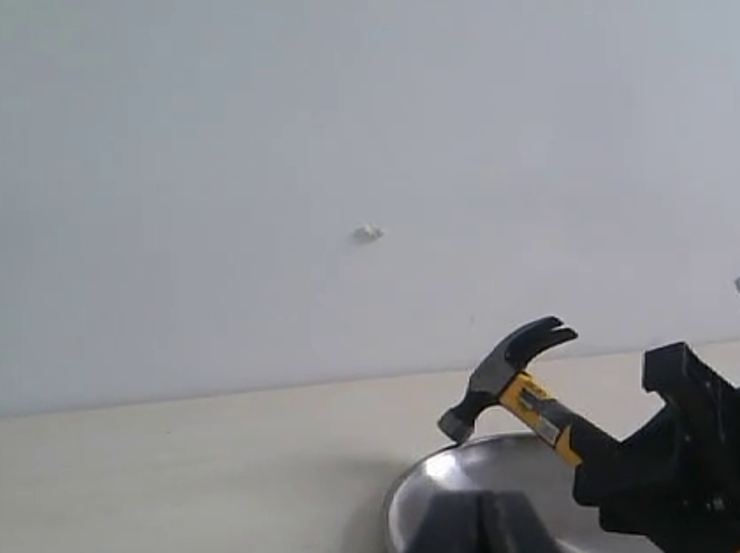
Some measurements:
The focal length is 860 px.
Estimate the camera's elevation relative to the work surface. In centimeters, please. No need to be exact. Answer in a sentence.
It's 30 centimeters up.

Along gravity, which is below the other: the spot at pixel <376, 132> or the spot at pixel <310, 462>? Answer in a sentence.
It's the spot at pixel <310, 462>.

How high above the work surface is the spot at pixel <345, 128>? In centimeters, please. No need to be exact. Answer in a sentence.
It's 21 centimeters up.

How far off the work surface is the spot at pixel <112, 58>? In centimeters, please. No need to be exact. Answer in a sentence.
It's 26 centimeters up.

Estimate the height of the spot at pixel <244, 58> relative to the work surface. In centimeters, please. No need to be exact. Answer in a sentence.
Its height is 26 centimeters.

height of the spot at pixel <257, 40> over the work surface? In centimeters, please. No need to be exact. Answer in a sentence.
Its height is 27 centimeters.

